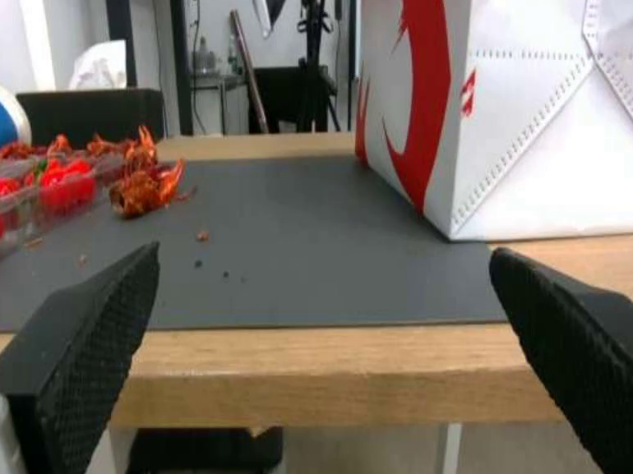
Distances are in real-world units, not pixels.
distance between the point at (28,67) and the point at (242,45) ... 1993 millimetres.
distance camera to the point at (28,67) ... 733 millimetres.
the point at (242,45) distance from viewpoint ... 2597 millimetres.
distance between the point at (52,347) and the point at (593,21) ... 326 millimetres.
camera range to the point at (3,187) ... 342 millimetres.
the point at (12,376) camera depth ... 69 millimetres.
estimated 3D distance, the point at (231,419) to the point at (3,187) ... 313 millimetres.
